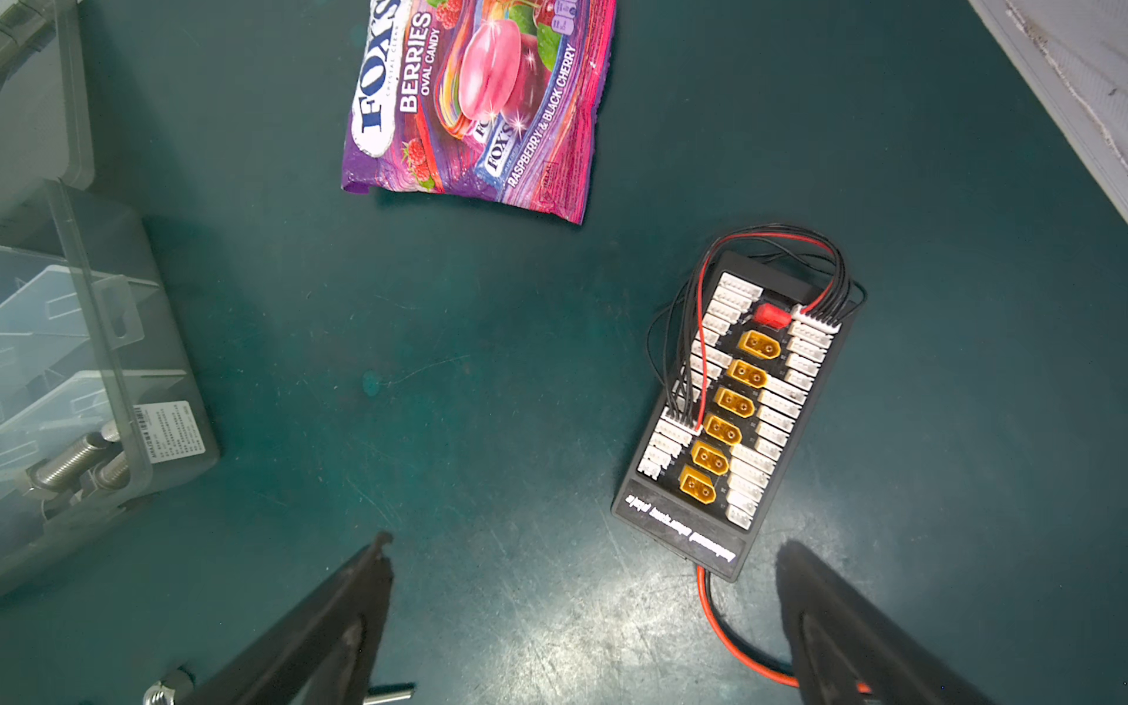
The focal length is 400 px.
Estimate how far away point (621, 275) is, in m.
0.225
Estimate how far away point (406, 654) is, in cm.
23.6
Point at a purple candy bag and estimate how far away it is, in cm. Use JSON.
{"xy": [479, 84], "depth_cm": 21.3}
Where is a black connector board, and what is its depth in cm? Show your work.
Pixel: (671, 500)
Opposite edges: (669, 547), (790, 276)
Size in pixels = sqrt((790 - 669)**2 + (547 - 276)**2) = 297 px
Actual size ~ 13.6 cm
Distance from the camera = focal length * actual size / size in pixels = 400 * 13.6 / 297 = 18.3 cm
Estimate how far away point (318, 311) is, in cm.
26.1
